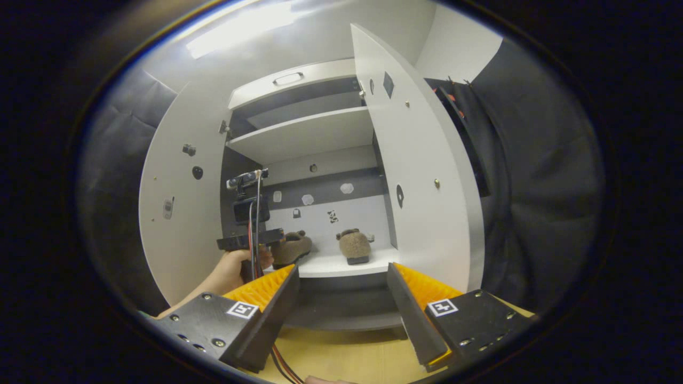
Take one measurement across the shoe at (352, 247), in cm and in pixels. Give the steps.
Physical size ≈ 7.2 cm
Opposite edges: (341, 251), (369, 242)
Apparent size = √((369 - 341)² + (251 - 242)²) = 29 px
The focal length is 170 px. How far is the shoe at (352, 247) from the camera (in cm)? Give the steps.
Distance = focal length × physical size / apparent size = 170 × 7.2 / 29 = 42.2 cm
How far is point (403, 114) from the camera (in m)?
0.178
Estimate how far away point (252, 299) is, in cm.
7.7
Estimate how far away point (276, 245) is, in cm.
41.1
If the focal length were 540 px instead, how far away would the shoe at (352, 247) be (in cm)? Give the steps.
Distance = focal length × physical size / apparent size = 540 × 7.2 / 29 = 134.1 cm
